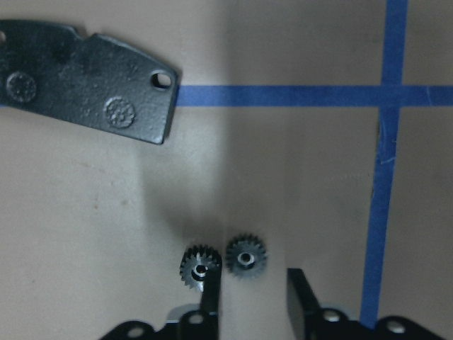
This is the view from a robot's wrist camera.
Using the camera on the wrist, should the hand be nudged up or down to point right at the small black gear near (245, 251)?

up

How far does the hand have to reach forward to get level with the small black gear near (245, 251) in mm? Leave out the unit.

14

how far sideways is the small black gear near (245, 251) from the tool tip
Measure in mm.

left: 3

